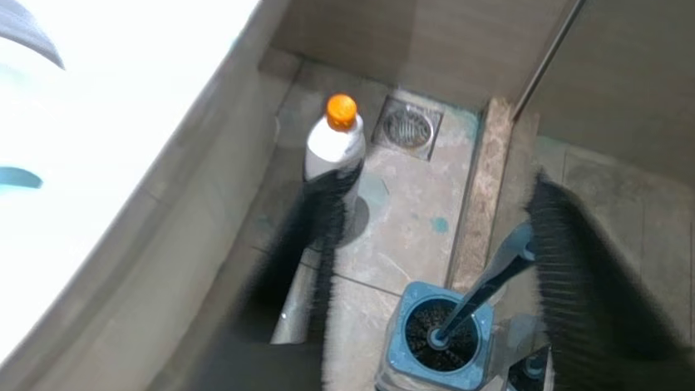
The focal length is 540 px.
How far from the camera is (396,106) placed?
35.12 inches

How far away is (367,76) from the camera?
0.908 m

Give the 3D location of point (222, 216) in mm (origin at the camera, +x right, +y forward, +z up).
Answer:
(-156, 695, -27)

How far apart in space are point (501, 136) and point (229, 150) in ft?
1.377

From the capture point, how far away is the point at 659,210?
84.6 cm

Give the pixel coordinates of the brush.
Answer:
(488, 282)

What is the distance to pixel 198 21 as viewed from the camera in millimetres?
330

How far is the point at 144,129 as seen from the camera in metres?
0.296

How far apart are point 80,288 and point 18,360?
40 mm

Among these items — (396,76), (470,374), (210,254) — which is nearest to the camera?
(470,374)

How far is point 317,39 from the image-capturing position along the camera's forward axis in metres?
0.880

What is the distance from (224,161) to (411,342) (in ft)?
1.026

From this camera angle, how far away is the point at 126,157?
28.9 cm

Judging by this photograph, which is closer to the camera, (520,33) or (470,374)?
(470,374)

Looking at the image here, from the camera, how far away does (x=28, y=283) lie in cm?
26.4

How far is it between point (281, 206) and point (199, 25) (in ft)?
1.549

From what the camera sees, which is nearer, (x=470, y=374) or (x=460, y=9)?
(x=470, y=374)

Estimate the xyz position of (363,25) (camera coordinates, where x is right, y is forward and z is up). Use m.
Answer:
(0.027, 0.833, 0.259)
